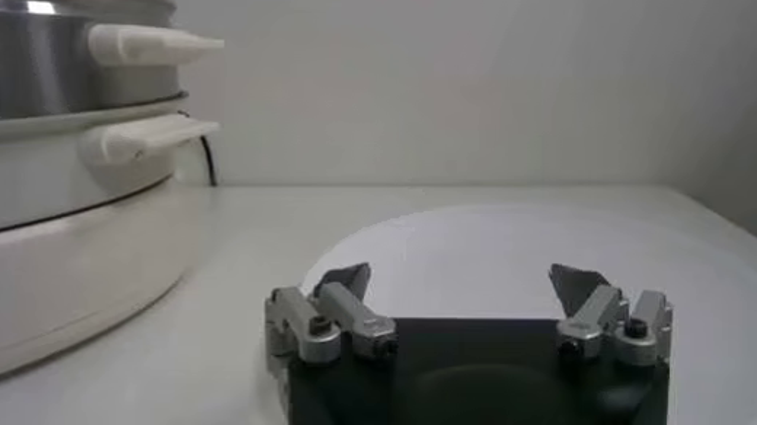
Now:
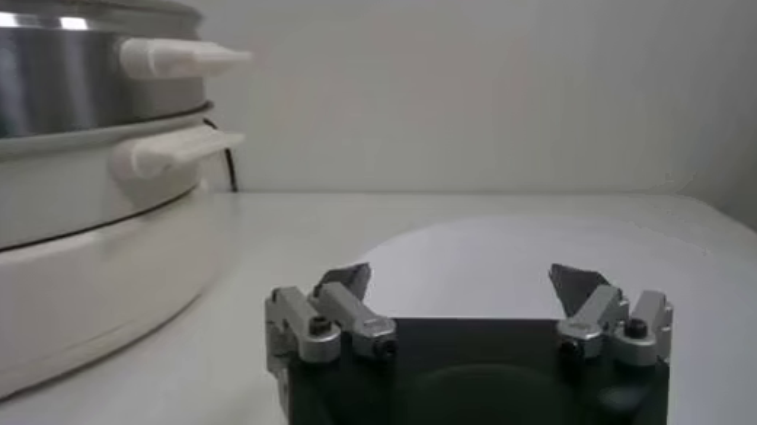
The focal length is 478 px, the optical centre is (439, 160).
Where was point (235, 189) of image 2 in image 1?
[213, 184]
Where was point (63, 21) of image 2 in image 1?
[29, 4]
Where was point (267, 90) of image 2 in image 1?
[244, 83]
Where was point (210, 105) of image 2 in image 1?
[184, 94]
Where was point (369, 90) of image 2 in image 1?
[347, 83]
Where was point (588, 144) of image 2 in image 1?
[565, 135]
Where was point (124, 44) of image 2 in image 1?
[92, 29]
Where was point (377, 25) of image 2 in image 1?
[355, 17]
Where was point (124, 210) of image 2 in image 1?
[95, 197]
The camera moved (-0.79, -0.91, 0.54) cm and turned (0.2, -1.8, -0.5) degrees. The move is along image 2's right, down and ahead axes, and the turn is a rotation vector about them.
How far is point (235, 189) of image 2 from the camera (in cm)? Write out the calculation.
In image 1: (213, 184)
Lens distortion: small
With the camera's turn undone = (213, 184) rotated by (-0.2, 1.8, 0.5) degrees = (231, 183)
Disparity in y = 183 − 189 = -6 px, too small to triangulate
Depth ≈ 66.8 cm
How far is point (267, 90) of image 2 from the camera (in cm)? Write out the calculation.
In image 1: (244, 83)
Lens distortion: small
With the camera's turn undone = (244, 83) rotated by (-0.2, 1.8, 0.5) degrees = (262, 84)
Disparity in y = 84 − 90 = -6 px, too small to triangulate
Depth ≈ 63.9 cm
